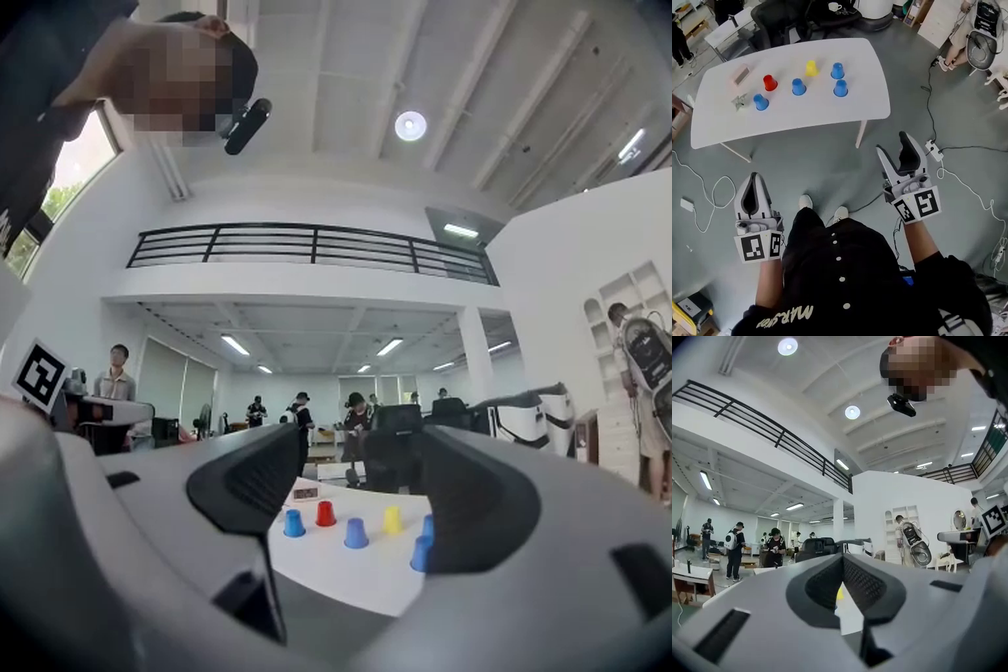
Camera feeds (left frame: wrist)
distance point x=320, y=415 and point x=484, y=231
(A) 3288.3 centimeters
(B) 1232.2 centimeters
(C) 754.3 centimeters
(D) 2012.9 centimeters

C

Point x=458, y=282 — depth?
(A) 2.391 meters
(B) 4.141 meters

A

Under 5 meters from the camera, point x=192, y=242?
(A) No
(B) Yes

B

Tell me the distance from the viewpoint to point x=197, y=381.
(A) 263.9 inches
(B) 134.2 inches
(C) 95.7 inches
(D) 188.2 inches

D

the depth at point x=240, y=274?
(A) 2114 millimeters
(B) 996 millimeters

A

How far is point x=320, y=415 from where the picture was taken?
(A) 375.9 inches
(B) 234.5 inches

B

